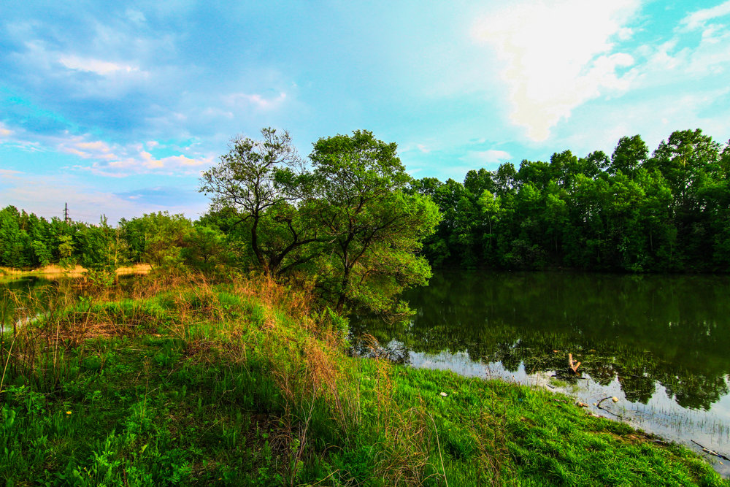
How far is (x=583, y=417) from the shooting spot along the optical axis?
6.41 m

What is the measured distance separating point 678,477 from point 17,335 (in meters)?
9.25

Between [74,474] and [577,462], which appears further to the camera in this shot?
[577,462]

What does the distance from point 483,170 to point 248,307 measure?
64866 millimetres

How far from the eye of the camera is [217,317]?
658 centimetres

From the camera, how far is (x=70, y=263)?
12.8 metres

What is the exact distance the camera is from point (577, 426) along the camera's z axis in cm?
593

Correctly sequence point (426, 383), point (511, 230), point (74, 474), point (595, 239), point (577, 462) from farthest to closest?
point (511, 230), point (595, 239), point (426, 383), point (577, 462), point (74, 474)

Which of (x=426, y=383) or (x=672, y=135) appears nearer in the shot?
(x=426, y=383)

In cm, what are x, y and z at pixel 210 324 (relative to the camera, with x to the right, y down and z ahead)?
(-297, 156, 584)

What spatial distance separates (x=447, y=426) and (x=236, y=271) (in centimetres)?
1205

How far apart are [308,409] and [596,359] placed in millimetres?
11032

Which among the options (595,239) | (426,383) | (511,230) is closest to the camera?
(426,383)

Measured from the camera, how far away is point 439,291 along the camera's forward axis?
29.0m

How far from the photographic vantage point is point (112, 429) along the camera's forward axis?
293 cm

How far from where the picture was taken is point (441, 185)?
203ft

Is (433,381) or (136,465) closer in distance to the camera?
(136,465)

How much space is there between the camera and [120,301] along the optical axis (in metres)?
6.87

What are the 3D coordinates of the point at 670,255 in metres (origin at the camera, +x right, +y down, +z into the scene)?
(37.56, 1.53, 37.34)

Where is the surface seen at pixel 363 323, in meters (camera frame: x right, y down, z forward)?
(-0.10, 4.37, 16.69)

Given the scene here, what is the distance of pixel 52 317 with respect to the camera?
438 centimetres

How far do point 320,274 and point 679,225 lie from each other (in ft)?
159

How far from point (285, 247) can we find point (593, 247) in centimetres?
4456
